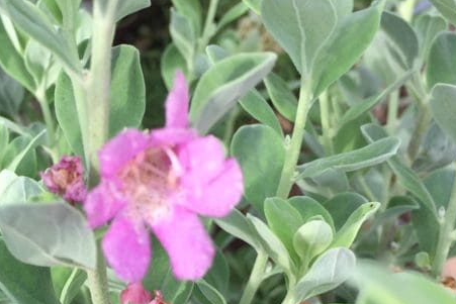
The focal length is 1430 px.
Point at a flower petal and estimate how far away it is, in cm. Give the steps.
Location: (209, 178)
Edge pixels: (197, 139), (220, 217)
Size in the image = √((220 - 197)² + (217 - 139)²) = 81 px
True size ≈ 1.1 cm
Distance from the camera = focal length × true size / size in the image = 1430 × 1.1 / 81 = 19.4 cm
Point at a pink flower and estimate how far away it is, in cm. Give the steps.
Location: (162, 193)
Edge pixels: (131, 282), (184, 77)
Size in the image = √((184 - 131)² + (282 - 77)²) = 212 px
True size ≈ 2.8 cm
Distance from the camera = focal length × true size / size in the image = 1430 × 2.8 / 212 = 18.9 cm
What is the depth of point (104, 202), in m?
0.182
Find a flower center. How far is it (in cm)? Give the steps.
Location: (150, 183)
Edge pixels: (145, 221), (157, 146)
Size in the image = √((157 - 145)² + (221 - 146)²) = 76 px
True size ≈ 1.0 cm
Distance from the camera = focal length × true size / size in the image = 1430 × 1.0 / 76 = 18.8 cm
